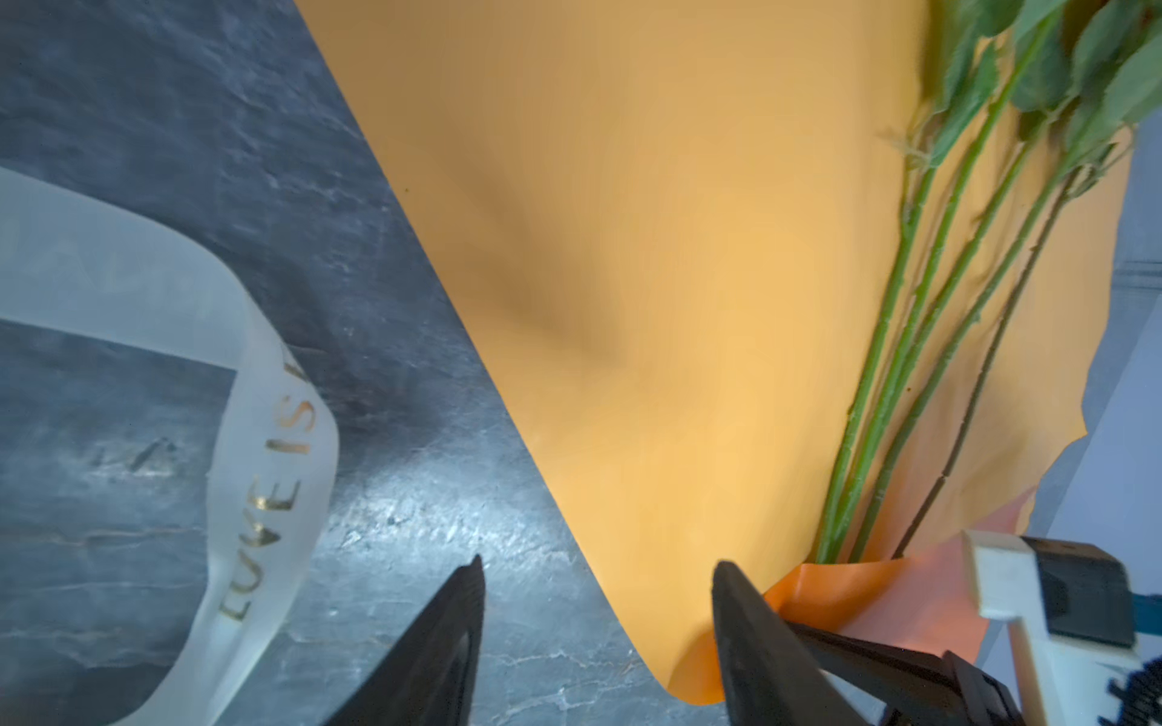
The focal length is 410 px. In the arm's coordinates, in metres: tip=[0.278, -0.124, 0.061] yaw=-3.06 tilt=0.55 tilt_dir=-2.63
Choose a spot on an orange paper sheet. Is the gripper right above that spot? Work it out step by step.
Orange paper sheet: at (643, 164)
Spot straight below the gripper: (508, 485)
Offset right in the image: about 0.049 m
Offset up in the image: about 0.097 m
Image right, in the arm's axes = (cos(yaw), sin(yaw)) = (cos(-3.06), sin(-3.06)) = (-0.997, -0.082)
Image up, in the arm's axes = (-sin(yaw), cos(yaw)) = (0.082, -0.997)
Move = offset right * image right + offset up * image up = 0.049 * (-0.997, -0.082) + 0.097 * (0.082, -0.997) = (-0.041, -0.101) m
Target = tip + move = (0.278, -0.124) + (-0.041, -0.101) = (0.237, -0.225) m
Length of the move = sqrt((-0.041)^2 + (-0.101)^2) = 0.109 m
Lined up (within 0.02 m)? 0.109 >= 0.02, so no
